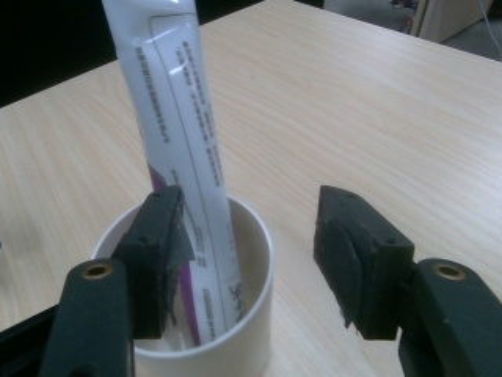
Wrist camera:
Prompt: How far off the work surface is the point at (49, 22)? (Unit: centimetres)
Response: 4.6 cm

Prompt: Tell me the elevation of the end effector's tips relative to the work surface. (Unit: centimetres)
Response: 12.7 cm

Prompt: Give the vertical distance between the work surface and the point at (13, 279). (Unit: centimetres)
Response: 0.0 cm

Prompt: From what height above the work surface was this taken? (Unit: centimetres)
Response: 21.5 cm

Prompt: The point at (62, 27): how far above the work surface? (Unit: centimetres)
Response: 3.4 cm

